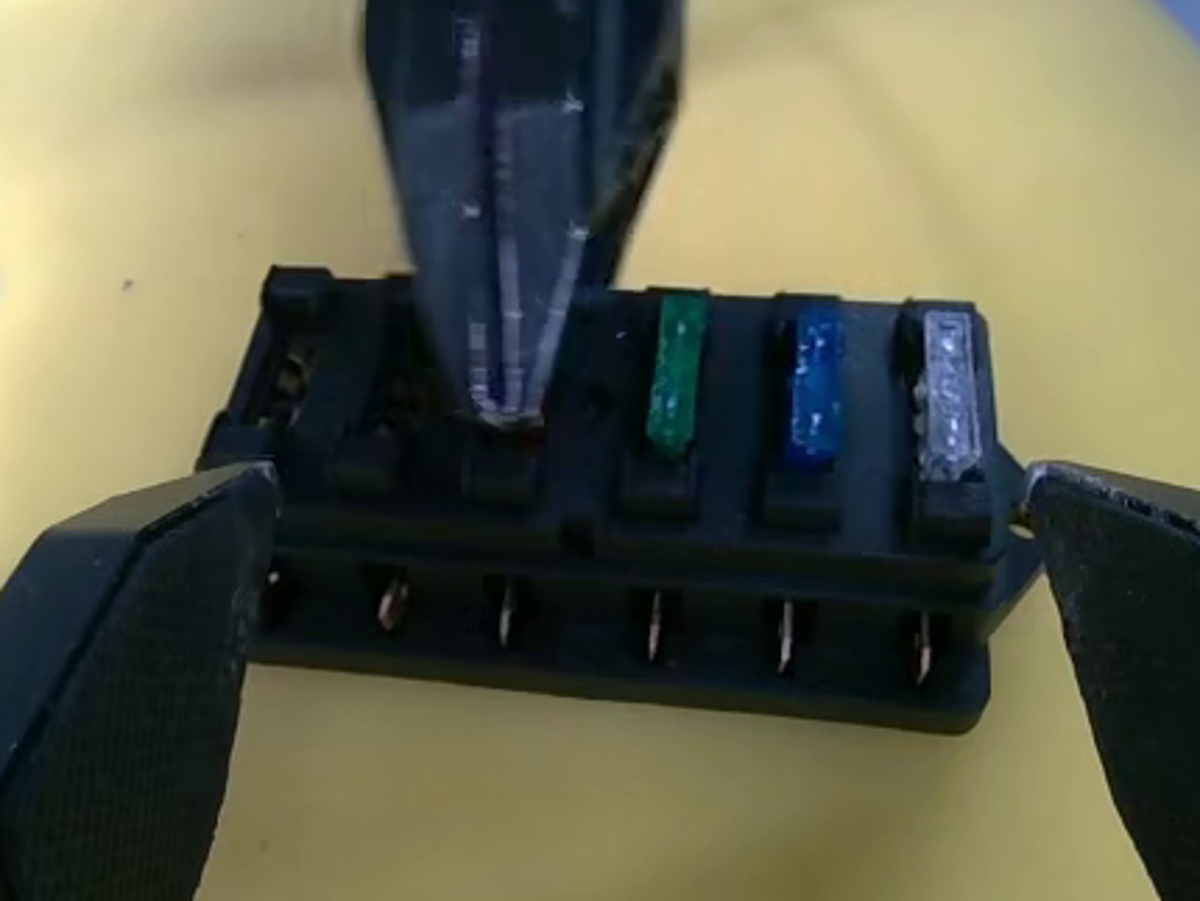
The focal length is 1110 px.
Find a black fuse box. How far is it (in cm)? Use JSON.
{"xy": [548, 559], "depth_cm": 11.9}
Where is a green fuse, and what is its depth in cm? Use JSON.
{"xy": [685, 308], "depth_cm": 12.4}
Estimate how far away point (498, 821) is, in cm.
12.7
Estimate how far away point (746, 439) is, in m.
0.12
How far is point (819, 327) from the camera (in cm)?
12.2
